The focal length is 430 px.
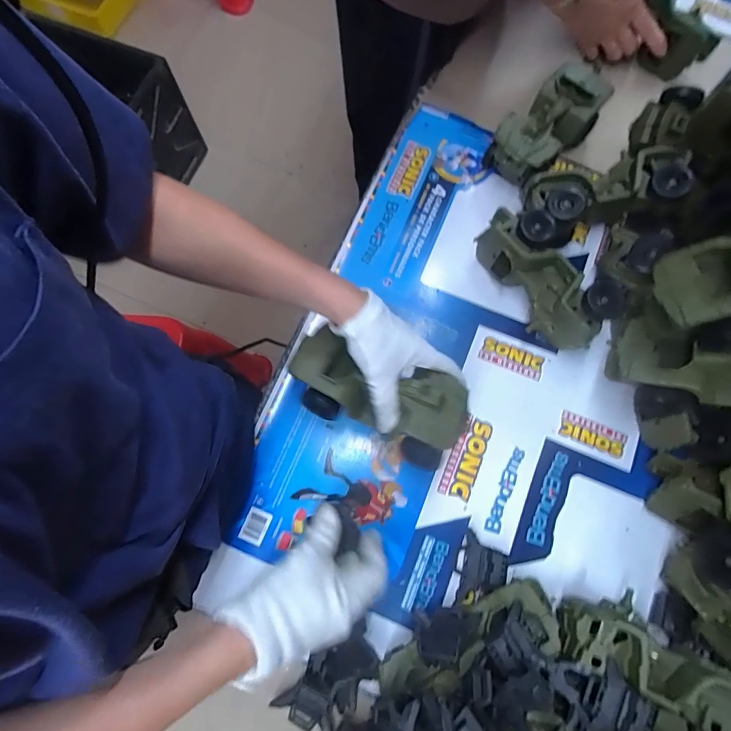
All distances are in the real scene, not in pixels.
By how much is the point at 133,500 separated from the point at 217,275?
0.636 ft

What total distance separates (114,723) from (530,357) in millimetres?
506

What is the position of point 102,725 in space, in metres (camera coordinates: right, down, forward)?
(-0.164, 0.224, 0.269)

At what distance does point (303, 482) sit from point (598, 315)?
0.39 meters

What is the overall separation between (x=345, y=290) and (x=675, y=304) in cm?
28.7

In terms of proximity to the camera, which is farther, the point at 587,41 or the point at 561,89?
the point at 587,41

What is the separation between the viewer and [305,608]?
13.09 inches

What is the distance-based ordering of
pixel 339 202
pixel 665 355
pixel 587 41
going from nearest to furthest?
pixel 665 355 → pixel 587 41 → pixel 339 202

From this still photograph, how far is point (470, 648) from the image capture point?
416mm

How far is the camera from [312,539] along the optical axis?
14.91 inches

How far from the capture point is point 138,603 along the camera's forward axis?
0.29 meters

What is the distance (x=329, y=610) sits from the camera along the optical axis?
0.34 m

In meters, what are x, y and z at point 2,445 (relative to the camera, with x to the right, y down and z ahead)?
(-0.145, 0.032, 0.173)

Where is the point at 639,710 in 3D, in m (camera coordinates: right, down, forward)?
(0.241, 0.303, 0.380)

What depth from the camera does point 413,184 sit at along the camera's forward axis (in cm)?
60.1

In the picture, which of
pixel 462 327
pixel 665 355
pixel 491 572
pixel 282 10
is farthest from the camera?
pixel 282 10

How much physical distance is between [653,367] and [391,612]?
366 millimetres

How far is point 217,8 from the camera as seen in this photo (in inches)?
60.91

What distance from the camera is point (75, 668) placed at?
0.874 ft

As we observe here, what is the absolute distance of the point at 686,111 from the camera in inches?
20.40

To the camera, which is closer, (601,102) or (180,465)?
(180,465)

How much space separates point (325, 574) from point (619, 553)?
0.34 meters

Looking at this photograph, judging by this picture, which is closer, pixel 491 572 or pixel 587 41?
pixel 491 572
